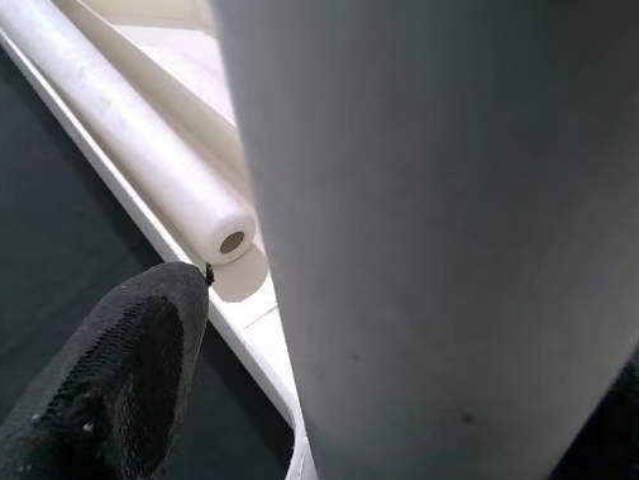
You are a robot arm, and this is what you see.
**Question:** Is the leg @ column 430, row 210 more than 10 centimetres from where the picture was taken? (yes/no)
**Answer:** No

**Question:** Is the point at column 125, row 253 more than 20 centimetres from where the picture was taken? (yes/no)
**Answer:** Yes

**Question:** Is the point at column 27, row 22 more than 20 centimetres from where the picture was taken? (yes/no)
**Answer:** Yes

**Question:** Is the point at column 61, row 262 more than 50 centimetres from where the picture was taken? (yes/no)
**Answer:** No

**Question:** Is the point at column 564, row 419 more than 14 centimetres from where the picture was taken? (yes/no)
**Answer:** No

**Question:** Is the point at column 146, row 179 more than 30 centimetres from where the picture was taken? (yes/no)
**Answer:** No

